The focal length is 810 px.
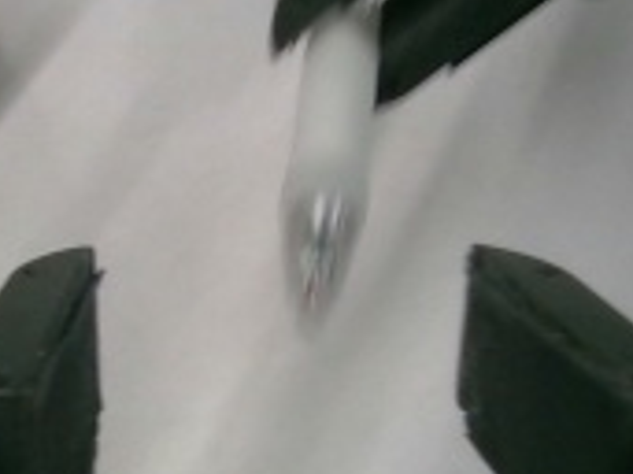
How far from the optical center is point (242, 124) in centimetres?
21.1

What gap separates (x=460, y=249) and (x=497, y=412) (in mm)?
115

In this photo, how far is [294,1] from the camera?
0.135 m

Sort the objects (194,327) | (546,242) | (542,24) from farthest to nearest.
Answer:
(542,24), (546,242), (194,327)

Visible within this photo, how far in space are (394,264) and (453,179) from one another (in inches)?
1.14

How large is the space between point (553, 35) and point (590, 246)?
63 millimetres

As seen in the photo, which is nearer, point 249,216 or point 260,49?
point 249,216

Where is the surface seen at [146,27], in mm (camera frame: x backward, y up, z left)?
(-220, 58, 47)

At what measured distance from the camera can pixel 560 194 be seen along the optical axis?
21.4 centimetres

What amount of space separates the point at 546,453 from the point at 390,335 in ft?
0.364

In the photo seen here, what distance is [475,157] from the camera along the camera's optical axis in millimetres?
215

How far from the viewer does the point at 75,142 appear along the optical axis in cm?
20.2

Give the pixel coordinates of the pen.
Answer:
[327,172]

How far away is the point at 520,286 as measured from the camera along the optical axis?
91 millimetres

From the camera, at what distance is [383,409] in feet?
0.607

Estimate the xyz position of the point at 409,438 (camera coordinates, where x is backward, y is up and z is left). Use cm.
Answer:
(-18.3, -4.5, -2.0)

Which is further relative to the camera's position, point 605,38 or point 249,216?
point 605,38

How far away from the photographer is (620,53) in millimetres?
234
